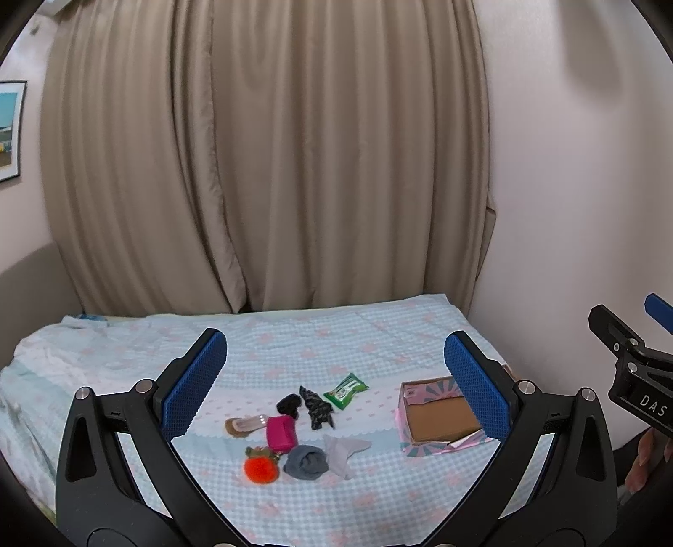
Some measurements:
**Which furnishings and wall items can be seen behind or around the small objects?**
Curtains, a bed, a framed picture

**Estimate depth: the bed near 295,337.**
It's about 87.3 centimetres away.

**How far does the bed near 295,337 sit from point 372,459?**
Around 50.2 centimetres.

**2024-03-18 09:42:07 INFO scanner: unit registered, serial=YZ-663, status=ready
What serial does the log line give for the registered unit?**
The registered unit's serial is YZ-663.

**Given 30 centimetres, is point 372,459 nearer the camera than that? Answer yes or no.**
No.

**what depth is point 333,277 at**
Roughly 107.2 centimetres from the viewpoint.

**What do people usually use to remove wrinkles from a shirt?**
An iron

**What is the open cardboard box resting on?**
The bed

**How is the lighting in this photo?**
The room is evenly lit with soft light, and there are faint shadows on the wall.

